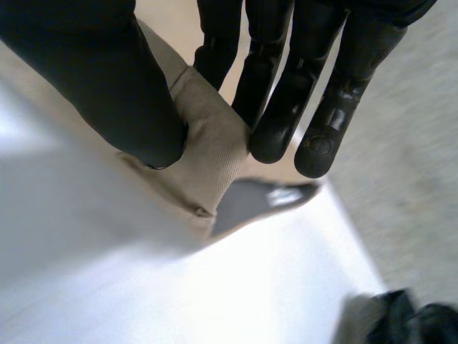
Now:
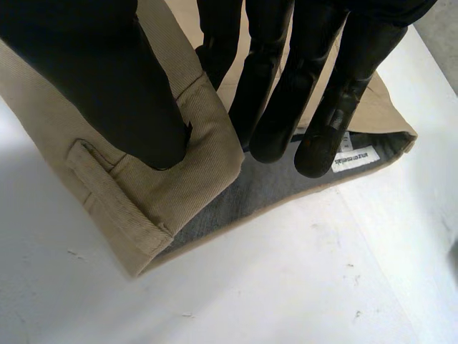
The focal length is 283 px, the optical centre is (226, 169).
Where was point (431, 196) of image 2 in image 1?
[289, 315]
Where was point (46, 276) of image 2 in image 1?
out of view
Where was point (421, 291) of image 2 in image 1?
out of view
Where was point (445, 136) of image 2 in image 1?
[309, 220]
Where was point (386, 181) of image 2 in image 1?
[222, 321]
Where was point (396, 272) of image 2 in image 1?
out of view
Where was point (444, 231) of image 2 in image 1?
out of view
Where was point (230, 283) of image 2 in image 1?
out of view
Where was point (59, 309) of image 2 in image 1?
out of view
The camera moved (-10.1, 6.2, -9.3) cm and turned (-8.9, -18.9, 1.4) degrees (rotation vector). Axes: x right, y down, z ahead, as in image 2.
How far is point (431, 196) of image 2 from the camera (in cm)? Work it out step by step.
Match in image 1: (289, 315)
Lens distortion: small
Without the rotation = (289, 315) rotated by (8.9, 18.9, -1.4) degrees = (394, 276)
Parallax in y = 276 − 196 = 80 px
Pixels from centre = 276 − 169 = 107 px
Depth = (focal length × move down − pixels from centre × move ahead) / parallax = (283 × 6.2 − 107 × (-9.3)) / 80 = (1754.6 − (-995.1)) / 80 = 2749.7 / 80 = 34.4 cm
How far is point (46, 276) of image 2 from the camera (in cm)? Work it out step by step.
Match in image 1: out of view, so can't triangulate
Depth ≈ 11.8 cm
